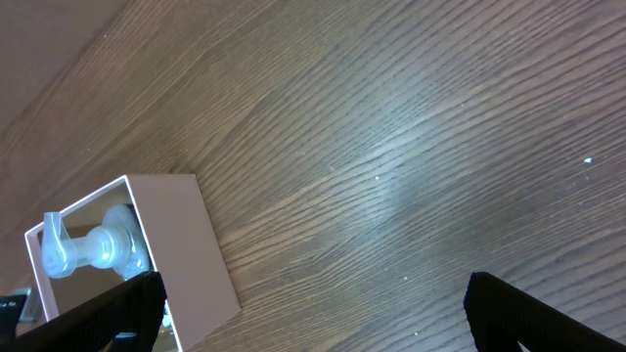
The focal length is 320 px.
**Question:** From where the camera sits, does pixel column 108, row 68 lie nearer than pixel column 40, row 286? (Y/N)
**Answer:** N

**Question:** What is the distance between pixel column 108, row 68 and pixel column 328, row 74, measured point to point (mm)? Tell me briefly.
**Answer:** Approximately 355 millimeters.

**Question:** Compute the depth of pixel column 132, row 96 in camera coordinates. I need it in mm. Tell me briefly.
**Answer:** Around 462 millimeters.

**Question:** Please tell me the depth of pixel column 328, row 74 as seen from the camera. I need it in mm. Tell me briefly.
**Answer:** Somewhere near 356 millimeters.

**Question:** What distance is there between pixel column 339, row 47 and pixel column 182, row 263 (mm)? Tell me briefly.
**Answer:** Just about 292 millimeters.

